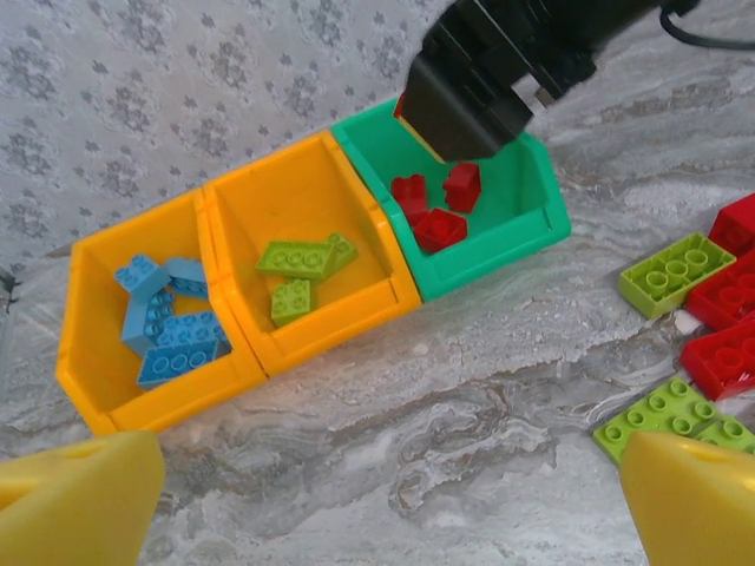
> How far ahead, along the approach direction, is the lime green brick at 656,285 from the gripper fingers?
21.3 cm
> How far does the arm still need to advance before the fingertips are even with the blue brick at 143,277?
27.7 cm
> How far does the lime green brick at 656,285 sit to either side of the jaws?
Right: 18.1 cm
